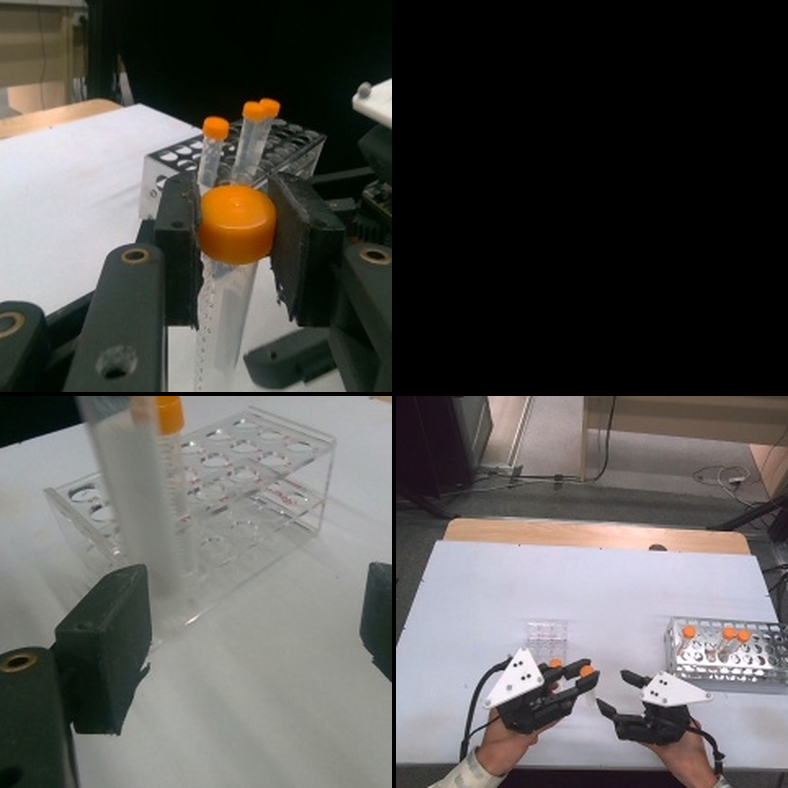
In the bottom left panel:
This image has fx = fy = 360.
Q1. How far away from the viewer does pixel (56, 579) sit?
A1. 10.2 in

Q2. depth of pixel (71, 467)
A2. 14.5 in

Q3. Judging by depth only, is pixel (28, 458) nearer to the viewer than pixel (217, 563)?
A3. No

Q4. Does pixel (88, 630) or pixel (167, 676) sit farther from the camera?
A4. Pixel (167, 676)

